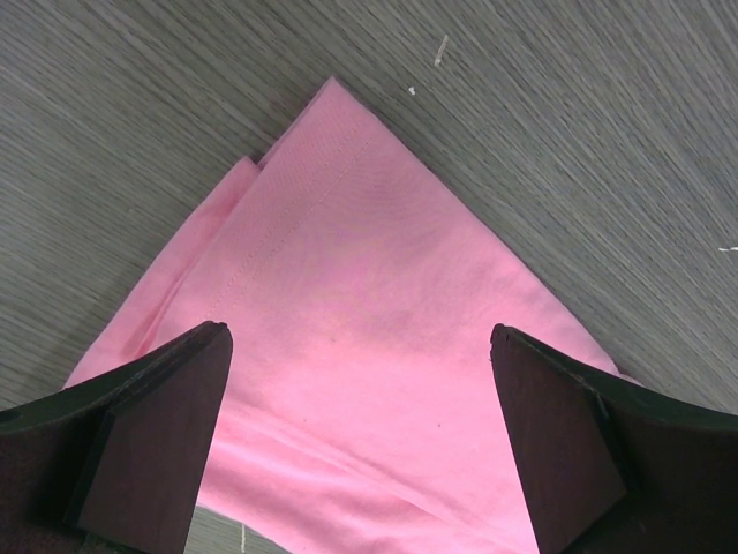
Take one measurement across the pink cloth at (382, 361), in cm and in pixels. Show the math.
True span ≈ 17.6 cm
Endpoints: (241, 521), (494, 236)
Apparent span = √((494 - 241)² + (521 - 236)²) = 381 px
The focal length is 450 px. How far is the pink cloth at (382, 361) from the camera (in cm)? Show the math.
Distance = focal length · true span / apparent span = 450 · 17.6 / 381 = 20.8 cm
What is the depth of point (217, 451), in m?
0.20
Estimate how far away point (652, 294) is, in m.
0.23
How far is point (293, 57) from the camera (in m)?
0.16
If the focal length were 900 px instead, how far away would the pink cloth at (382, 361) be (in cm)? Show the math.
Distance = focal length · true span / apparent span = 900 · 17.6 / 381 = 41.6 cm
